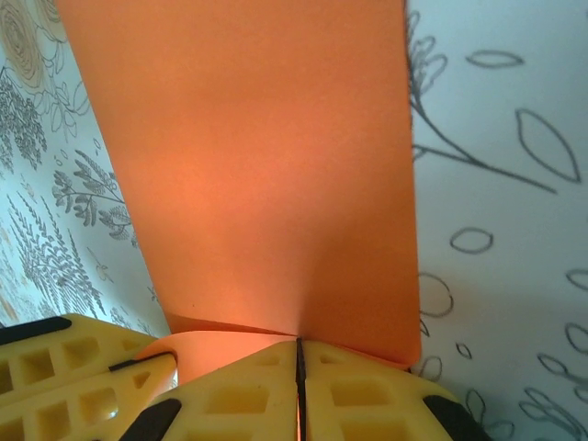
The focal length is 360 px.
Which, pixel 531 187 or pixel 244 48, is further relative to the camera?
pixel 244 48

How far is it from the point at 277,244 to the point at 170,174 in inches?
1.59

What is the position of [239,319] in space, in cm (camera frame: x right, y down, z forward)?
(-1.7, 2.9, 10.4)

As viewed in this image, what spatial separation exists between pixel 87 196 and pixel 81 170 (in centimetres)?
1.1

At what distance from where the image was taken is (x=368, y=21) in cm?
5.4

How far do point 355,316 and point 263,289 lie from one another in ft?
0.087

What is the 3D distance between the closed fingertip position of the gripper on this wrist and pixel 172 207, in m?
0.056

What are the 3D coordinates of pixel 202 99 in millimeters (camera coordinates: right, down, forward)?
(-22, -28, 82)

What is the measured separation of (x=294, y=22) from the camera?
0.061m

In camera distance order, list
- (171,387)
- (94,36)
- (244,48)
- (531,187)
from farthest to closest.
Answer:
(171,387) > (94,36) > (244,48) > (531,187)

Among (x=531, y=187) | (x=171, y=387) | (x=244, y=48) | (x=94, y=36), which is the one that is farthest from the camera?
(x=171, y=387)

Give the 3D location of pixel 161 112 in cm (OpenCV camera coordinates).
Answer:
(-3.6, -2.8, 9.4)

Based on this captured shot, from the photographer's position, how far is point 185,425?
2.17 inches

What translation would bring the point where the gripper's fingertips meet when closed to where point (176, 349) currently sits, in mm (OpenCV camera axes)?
(-46, 13, 40)

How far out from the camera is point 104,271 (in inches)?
6.63

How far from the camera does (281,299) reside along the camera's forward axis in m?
0.089

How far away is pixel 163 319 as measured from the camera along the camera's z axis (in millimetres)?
144

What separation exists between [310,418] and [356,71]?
0.056 m

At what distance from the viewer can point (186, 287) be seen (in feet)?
0.386

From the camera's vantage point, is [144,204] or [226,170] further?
[144,204]

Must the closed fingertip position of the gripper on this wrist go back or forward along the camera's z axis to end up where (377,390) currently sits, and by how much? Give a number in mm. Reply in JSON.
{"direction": "back", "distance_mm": 24}

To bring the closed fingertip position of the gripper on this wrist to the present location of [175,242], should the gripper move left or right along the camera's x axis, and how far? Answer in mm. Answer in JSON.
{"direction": "left", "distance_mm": 39}

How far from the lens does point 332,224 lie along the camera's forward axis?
7.2 centimetres

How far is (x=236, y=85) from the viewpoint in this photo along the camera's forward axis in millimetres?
74

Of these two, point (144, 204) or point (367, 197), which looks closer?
point (367, 197)

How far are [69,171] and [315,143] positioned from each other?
0.433 ft

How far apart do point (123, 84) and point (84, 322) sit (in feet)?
0.279
